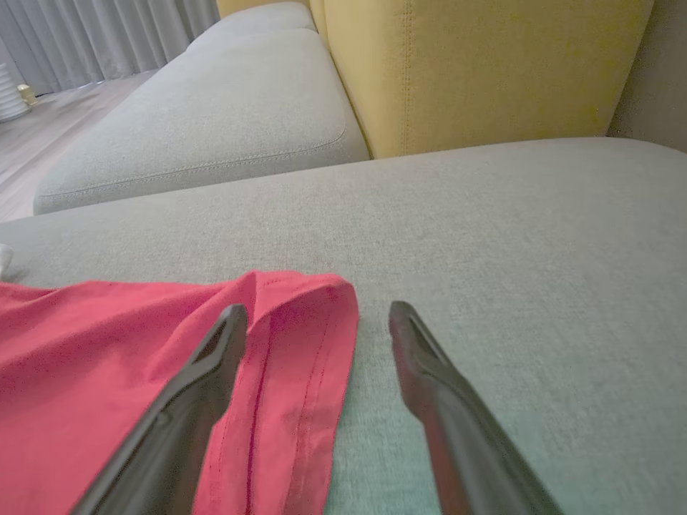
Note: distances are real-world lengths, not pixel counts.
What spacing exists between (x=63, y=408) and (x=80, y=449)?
0.099 ft

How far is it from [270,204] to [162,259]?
10.3cm

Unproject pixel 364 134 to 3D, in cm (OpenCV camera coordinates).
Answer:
(3.6, -21.5, 64.4)

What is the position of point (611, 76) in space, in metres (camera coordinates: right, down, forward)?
(0.323, -0.218, 0.456)

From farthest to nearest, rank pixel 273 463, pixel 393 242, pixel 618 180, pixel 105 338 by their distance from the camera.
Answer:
pixel 618 180
pixel 393 242
pixel 105 338
pixel 273 463

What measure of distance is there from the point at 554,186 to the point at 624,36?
279 millimetres

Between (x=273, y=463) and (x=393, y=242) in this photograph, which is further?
(x=393, y=242)

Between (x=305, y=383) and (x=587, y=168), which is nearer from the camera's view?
(x=305, y=383)

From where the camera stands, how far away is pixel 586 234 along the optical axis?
0.797ft

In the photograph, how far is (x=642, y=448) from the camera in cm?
14.0

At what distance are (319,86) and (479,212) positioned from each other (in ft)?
1.816

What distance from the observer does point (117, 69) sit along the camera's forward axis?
3.192 meters

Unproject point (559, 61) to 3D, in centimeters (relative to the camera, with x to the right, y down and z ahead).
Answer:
(24.7, -22.4, 43.4)

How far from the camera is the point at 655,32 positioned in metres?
0.434

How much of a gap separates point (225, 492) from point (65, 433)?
0.094 meters

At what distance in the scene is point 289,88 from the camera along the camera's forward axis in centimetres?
68.6

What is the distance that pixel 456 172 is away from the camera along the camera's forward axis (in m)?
0.334

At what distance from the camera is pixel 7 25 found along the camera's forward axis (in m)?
2.844

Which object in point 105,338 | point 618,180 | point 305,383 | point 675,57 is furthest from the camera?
point 675,57

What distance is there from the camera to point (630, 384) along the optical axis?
0.161 m

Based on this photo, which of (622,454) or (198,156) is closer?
(622,454)

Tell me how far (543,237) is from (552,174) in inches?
4.00

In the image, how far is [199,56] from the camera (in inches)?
41.54
